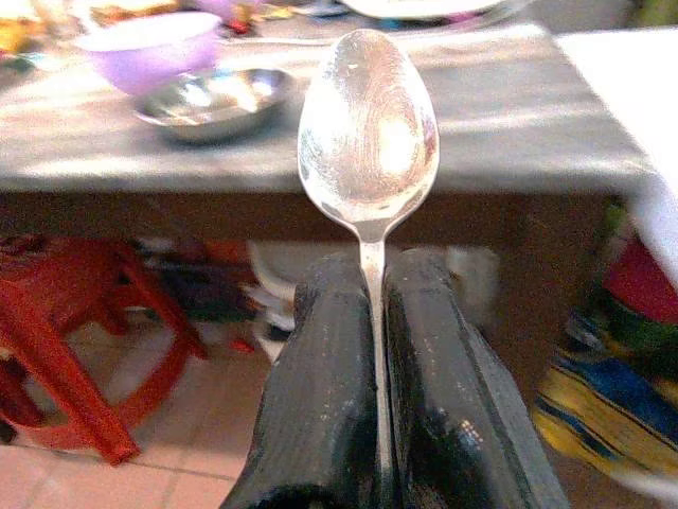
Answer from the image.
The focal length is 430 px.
Prompt: At what distance from the camera does the surface at x=421, y=164 appear? (in centimeters) Digits only.
Response: 11.6

Prompt: Depth check: which is nearer the camera, the spoon or the surface at x=36, y=181?
Response: spoon

Prompt: Let me know the depth of the surface at x=439, y=74. (in centimeters) Digits only.
Response: 43.9

